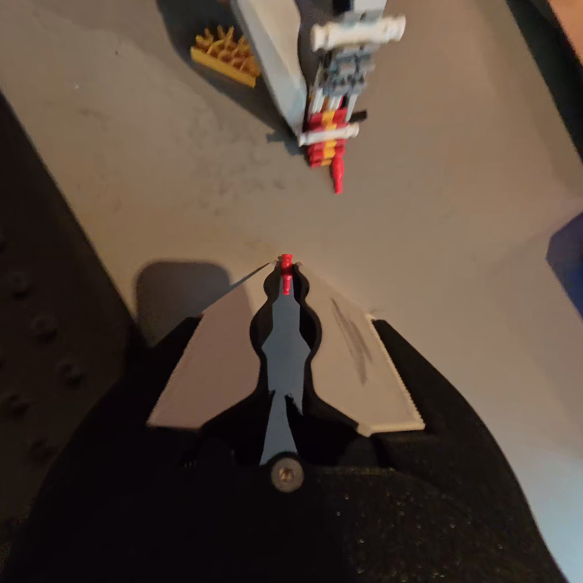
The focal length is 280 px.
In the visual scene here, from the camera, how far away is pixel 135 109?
0.508 feet

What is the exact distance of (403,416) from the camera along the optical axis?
66 mm

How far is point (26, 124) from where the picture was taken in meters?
0.146

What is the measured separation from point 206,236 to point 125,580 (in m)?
0.138

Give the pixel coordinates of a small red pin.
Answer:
(285,274)

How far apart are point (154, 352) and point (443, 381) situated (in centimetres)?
8.1

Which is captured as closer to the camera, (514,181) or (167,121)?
(167,121)

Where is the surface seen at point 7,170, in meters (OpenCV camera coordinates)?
(-0.128, -0.054, 0.127)

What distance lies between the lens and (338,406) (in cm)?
6.8

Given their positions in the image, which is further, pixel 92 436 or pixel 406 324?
pixel 406 324

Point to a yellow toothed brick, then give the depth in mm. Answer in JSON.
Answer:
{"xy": [225, 56], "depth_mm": 160}

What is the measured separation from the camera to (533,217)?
18.7cm

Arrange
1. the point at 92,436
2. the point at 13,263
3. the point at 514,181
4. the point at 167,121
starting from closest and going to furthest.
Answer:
the point at 92,436, the point at 13,263, the point at 167,121, the point at 514,181

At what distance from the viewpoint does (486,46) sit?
19.3 cm

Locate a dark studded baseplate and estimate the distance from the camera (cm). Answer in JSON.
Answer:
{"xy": [9, 286], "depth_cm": 11.9}

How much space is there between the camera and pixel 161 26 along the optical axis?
16.1cm

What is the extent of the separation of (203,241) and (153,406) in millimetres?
104

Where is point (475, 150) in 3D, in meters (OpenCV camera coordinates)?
(0.120, -0.091, 0.185)

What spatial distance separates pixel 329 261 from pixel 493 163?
131 millimetres

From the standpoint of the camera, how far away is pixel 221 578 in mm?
39
